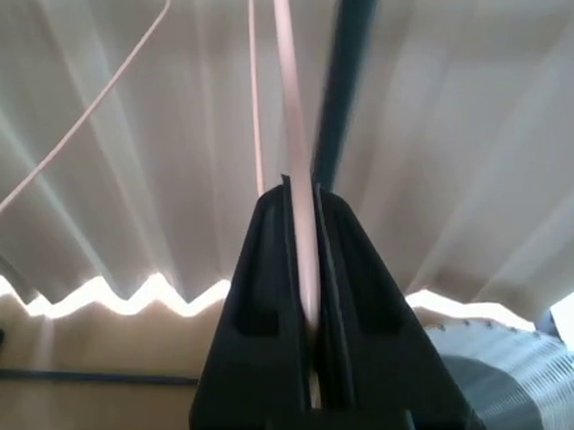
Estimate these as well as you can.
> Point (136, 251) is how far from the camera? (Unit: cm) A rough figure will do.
99
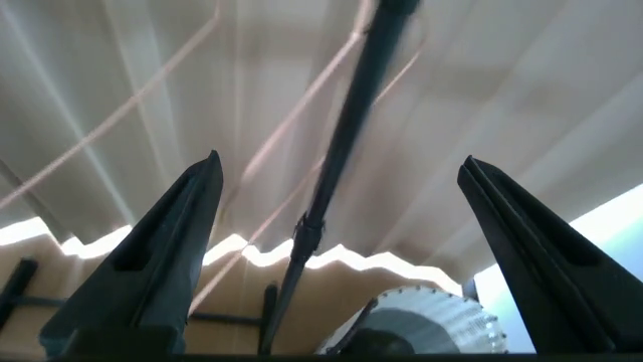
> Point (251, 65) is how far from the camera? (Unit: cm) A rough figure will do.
56
